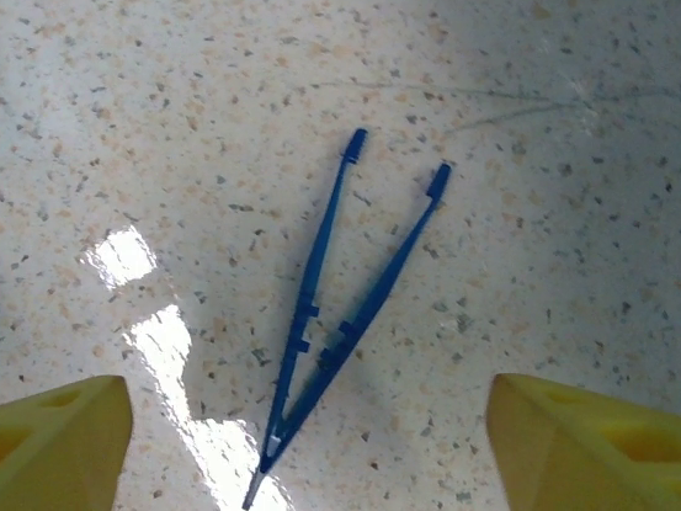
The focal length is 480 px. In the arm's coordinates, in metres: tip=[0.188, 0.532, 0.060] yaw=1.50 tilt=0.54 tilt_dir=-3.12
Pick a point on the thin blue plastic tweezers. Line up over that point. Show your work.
Thin blue plastic tweezers: pixel (281, 427)
Spot straight below the gripper: (315, 355)
Gap right in the image ≈ -0.011 m
Gap up in the image ≈ -0.021 m
Image right, in the arm's axes = (cos(yaw), sin(yaw)) = (cos(1.50), sin(1.50)) = (0.071, 0.997)
Image up, in the arm's axes = (-sin(yaw), cos(yaw)) = (-0.997, 0.071)
Move = gap right × image right + gap up × image up = -0.011 × (0.071, 0.997) + (-0.021) × (-0.997, 0.071) = (0.020, -0.012) m
Target = tip + move = (0.188, 0.532) + (0.020, -0.012) = (0.208, 0.520) m
Length of the move = √(0.020² + (-0.012)²) = 0.023 m
Already lined up (within 0.02 m)? 0.023 ≥ 0.02, so no
